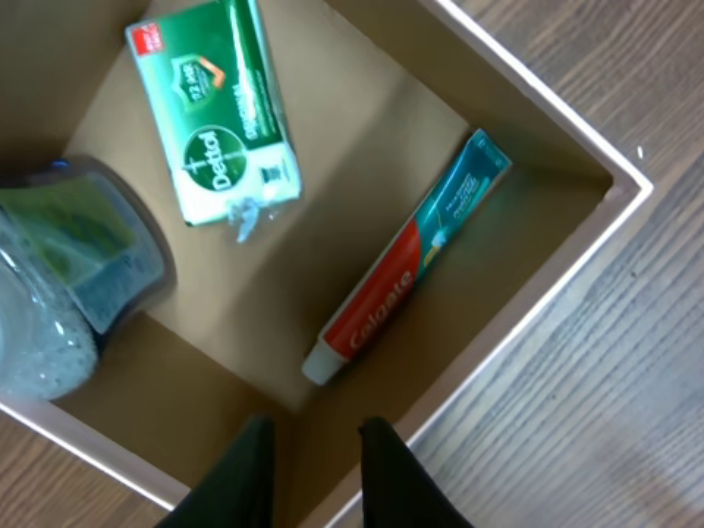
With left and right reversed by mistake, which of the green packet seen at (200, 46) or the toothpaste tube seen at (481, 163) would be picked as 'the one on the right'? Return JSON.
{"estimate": "the green packet"}
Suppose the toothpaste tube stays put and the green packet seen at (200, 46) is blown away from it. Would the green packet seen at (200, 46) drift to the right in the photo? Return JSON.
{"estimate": "no"}
